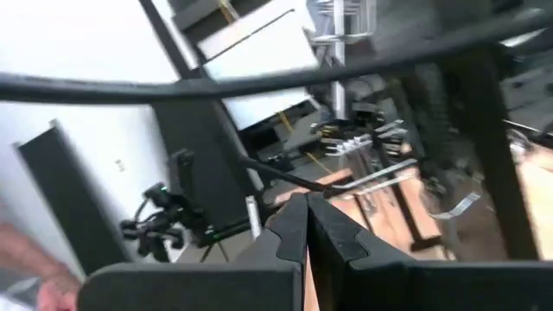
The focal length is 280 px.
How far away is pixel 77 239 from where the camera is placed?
255.8cm

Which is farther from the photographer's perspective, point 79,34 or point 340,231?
point 79,34

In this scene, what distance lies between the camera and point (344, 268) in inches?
2.41

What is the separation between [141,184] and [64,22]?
5.283 ft

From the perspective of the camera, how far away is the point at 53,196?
2474 mm

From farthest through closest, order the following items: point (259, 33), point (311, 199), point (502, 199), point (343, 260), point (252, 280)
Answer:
1. point (259, 33)
2. point (502, 199)
3. point (311, 199)
4. point (343, 260)
5. point (252, 280)

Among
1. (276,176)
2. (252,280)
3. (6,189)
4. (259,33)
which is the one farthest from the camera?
(259,33)

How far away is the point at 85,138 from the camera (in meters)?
2.62

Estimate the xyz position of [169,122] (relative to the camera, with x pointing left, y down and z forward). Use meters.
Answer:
(1.143, -0.344, 2.855)

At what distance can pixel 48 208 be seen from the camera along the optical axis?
8.184 feet

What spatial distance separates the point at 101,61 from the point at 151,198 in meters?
2.33

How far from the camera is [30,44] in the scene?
2.40 meters

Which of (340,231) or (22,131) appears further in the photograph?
(22,131)

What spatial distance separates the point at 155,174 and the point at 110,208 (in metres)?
0.54

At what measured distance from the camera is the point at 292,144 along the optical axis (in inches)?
51.03

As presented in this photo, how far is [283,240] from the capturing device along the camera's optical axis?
6.7 centimetres

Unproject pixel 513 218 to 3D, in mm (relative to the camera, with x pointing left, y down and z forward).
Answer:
(-153, 42, 182)

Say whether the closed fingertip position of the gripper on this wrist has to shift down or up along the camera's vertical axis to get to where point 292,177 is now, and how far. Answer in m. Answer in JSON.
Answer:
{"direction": "down", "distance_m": 0.049}

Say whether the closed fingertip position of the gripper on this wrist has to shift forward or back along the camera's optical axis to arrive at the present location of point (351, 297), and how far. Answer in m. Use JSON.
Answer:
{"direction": "back", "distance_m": 0.052}

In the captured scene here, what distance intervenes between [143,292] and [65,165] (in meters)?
3.08

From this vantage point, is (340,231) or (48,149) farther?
(48,149)

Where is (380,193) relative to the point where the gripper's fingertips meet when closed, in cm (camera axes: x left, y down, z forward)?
(-25.9, 8.5, 65.5)

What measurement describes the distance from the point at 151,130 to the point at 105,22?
109.0 centimetres

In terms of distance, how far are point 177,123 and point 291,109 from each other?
1234mm

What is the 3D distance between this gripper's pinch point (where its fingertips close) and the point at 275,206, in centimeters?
87.2

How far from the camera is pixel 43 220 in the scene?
2.48m

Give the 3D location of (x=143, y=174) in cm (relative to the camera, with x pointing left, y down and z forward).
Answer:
(145.1, 19.0, 291.8)
